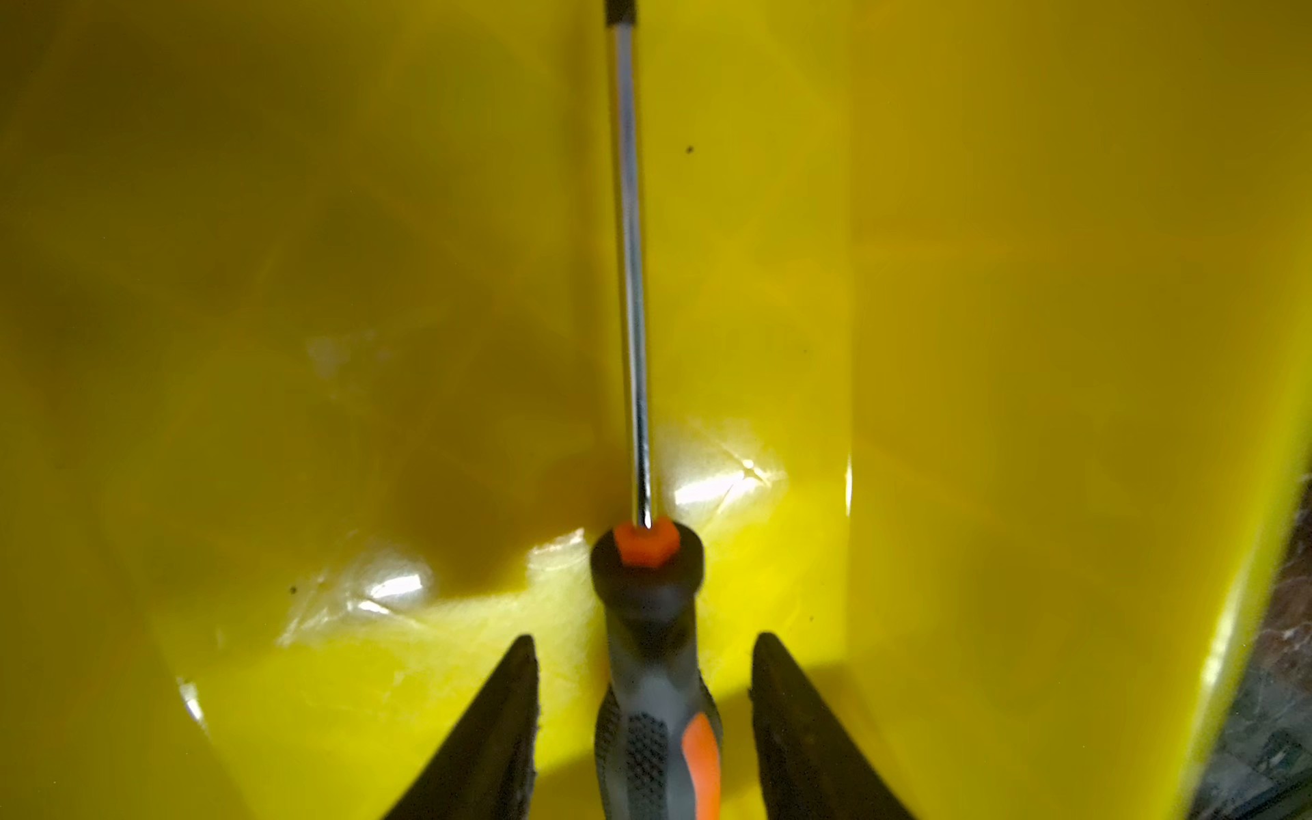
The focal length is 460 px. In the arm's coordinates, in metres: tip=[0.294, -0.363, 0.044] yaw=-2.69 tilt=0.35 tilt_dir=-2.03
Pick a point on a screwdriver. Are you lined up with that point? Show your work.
Screwdriver: pixel (658, 715)
Going straight down, the gripper lands at: (641, 664)
Error right in the image: about 0.000 m
Error up in the image: about -0.004 m
Image right, in the arm's axes = (cos(yaw), sin(yaw)) = (cos(-2.69), sin(-2.69)) = (-0.900, -0.436)
Image up, in the arm's axes = (-sin(yaw), cos(yaw)) = (0.436, -0.900)
Move = error right * image right + error up * image up = 0.000 * (-0.900, -0.436) + (-0.004) * (0.436, -0.900) = (-0.002, 0.004) m
New position = tip + move = (0.294, -0.363) + (-0.002, 0.004) = (0.292, -0.359) m
Distance to move = sqrt((-0.002)^2 + 0.004^2) = 0.004 m
Lined up (within 0.02 m)? 0.004 < 0.02, so yes
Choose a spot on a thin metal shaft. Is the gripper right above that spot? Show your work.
Thin metal shaft: pixel (622, 32)
Going straight down, the gripper lands at: (641, 664)
Error right in the image: about -0.001 m
Error up in the image: about 0.108 m
Image right, in the arm's axes = (cos(yaw), sin(yaw)) = (cos(-2.69), sin(-2.69)) = (-0.900, -0.436)
Image up, in the arm's axes = (-sin(yaw), cos(yaw)) = (0.436, -0.900)
Move = error right * image right + error up * image up = -0.001 * (-0.900, -0.436) + 0.108 * (0.436, -0.900) = (0.048, -0.097) m
New position = tip + move = (0.294, -0.363) + (0.048, -0.097) = (0.342, -0.460) m
Distance to move = sqrt(0.048^2 + (-0.097)^2) = 0.108 m
Lined up (within 0.02 m)? 0.108 >= 0.02, so no
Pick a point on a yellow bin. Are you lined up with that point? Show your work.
Yellow bin: pixel (981, 209)
Going straight down, the gripper lands at: (641, 664)
Error right in the image: about 0.054 m
Error up in the image: about 0.083 m
Image right, in the arm's axes = (cos(yaw), sin(yaw)) = (cos(-2.69), sin(-2.69)) = (-0.900, -0.436)
Image up, in the arm's axes = (-sin(yaw), cos(yaw)) = (0.436, -0.900)
Move = error right * image right + error up * image up = 0.054 * (-0.900, -0.436) + 0.083 * (0.436, -0.900) = (-0.012, -0.098) m
New position = tip + move = (0.294, -0.363) + (-0.012, -0.098) = (0.282, -0.461) m
Distance to move = sqrt((-0.012)^2 + (-0.098)^2) = 0.099 m
Lined up (within 0.02 m)? 0.099 >= 0.02, so no
